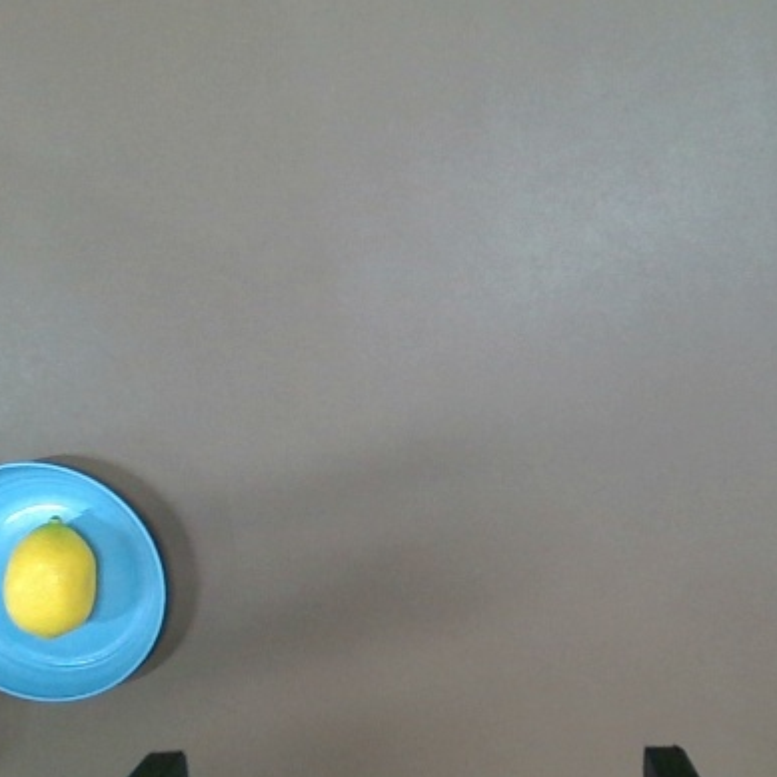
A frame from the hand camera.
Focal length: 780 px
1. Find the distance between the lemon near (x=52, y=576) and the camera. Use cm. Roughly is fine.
57 centimeters
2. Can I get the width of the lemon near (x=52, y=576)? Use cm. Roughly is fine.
7 centimeters
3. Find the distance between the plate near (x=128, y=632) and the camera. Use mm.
621 millimeters
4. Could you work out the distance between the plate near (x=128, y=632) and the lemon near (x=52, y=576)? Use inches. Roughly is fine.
3 inches
